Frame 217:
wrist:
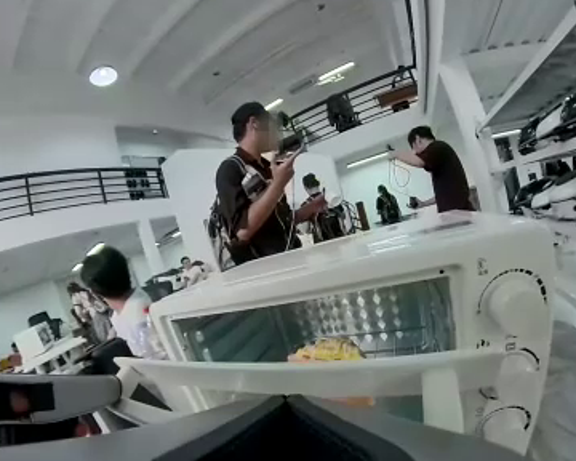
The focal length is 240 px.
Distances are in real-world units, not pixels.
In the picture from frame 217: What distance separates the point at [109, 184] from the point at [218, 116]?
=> 11.8 feet
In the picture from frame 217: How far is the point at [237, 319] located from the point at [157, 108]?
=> 20.6 feet
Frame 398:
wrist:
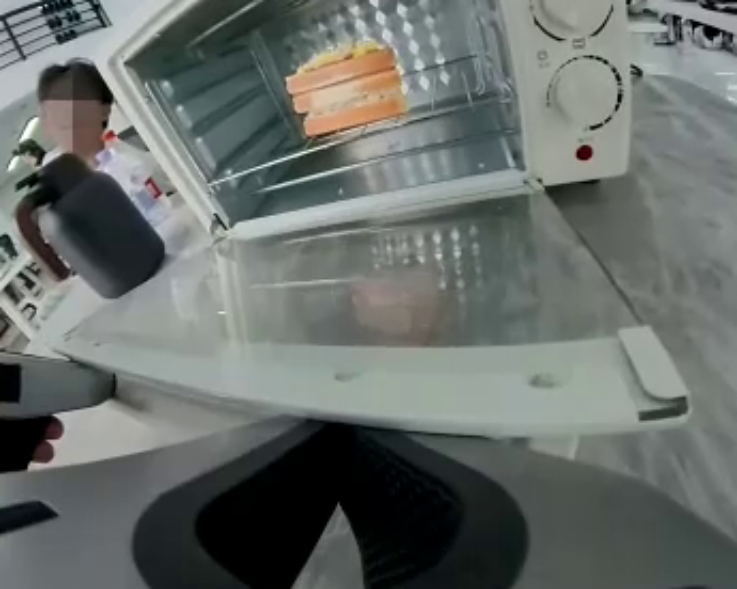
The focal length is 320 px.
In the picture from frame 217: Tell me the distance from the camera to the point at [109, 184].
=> 13.1 feet
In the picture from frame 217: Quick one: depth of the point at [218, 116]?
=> 21.0 feet
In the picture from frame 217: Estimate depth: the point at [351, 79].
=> 16.7 feet
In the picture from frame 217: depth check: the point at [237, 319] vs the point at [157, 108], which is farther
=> The point at [157, 108]
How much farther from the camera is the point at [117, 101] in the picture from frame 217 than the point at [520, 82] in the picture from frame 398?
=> 13.4 feet
